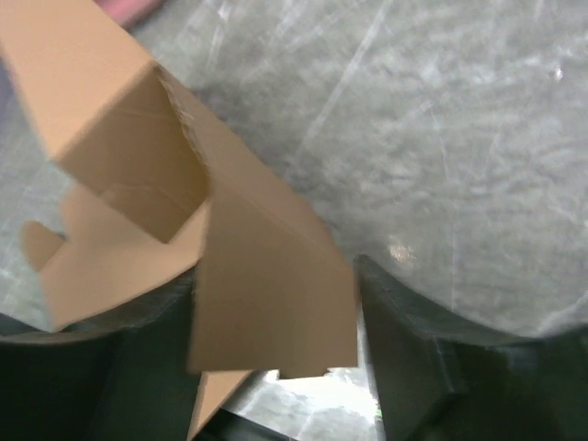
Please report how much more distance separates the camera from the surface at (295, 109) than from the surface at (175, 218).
0.161 meters
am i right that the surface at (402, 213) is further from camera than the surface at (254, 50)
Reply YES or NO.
NO
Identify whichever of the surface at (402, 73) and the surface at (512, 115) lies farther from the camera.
the surface at (402, 73)
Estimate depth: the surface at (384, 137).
0.290 meters
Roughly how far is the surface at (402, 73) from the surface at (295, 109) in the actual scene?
0.101 meters
